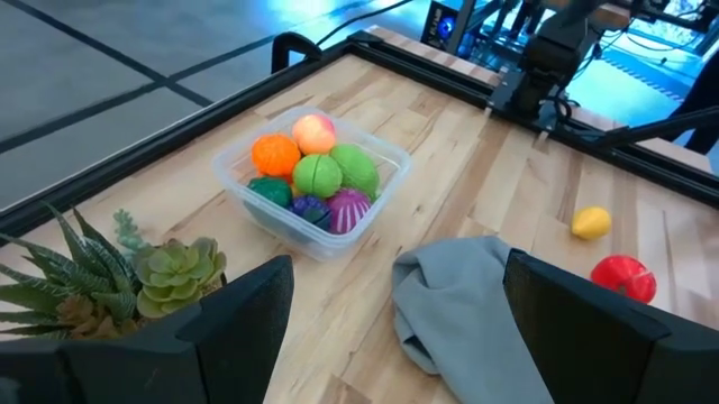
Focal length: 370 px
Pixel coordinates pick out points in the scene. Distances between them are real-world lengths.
how far apart the point at column 330, row 306 and the point at column 85, row 322 Straight line: 19.4 centimetres.
how far apart the point at column 462, row 331 and the point at column 378, row 338 Straight line: 7.7 centimetres.
how far apart the point at column 604, row 171 and the point at column 351, row 209 Straight line: 48.4 centimetres.
whats closer to the camera the point at column 85, row 322 or the point at column 351, row 209 The point at column 85, row 322, by the look of it.
